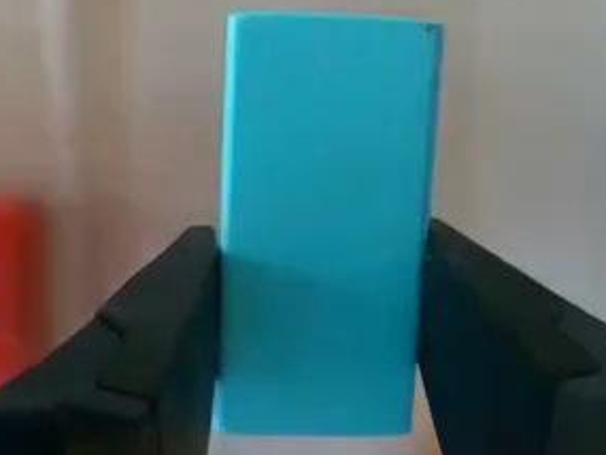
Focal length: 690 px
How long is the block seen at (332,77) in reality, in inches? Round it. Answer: 2 in.
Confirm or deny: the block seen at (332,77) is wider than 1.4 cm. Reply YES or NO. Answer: YES.
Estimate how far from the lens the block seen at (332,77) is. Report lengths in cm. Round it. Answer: 9 cm.
